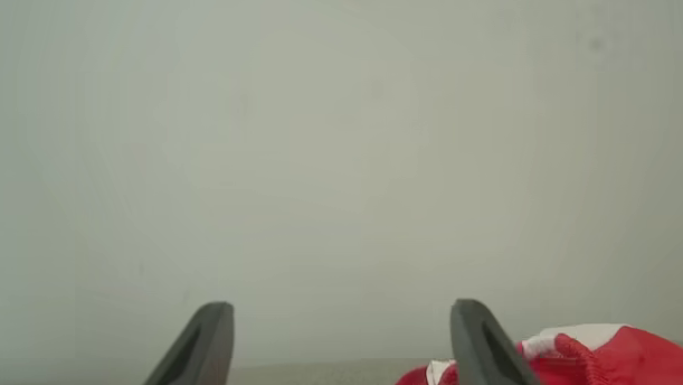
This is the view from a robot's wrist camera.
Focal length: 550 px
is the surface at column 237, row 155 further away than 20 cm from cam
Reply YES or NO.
YES
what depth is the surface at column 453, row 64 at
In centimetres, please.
45 cm
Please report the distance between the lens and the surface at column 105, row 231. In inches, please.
19 in
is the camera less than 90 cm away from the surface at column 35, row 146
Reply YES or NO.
YES
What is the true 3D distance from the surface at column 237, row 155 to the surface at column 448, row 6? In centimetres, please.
21 cm
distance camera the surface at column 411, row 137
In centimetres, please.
47 cm
